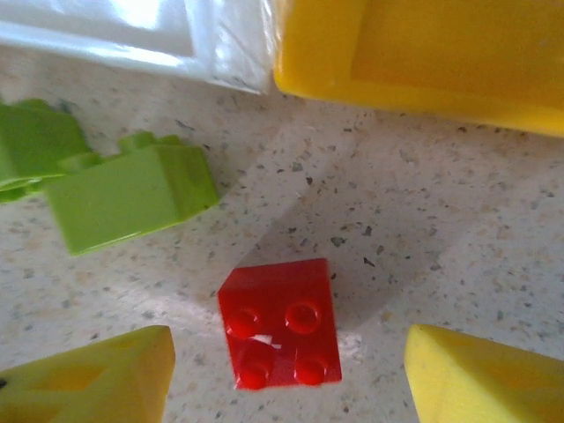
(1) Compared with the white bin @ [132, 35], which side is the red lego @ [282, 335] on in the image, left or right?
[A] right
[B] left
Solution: A
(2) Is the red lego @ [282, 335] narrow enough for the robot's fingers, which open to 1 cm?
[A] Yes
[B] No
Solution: B
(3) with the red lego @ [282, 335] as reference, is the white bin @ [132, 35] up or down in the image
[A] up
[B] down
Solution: A
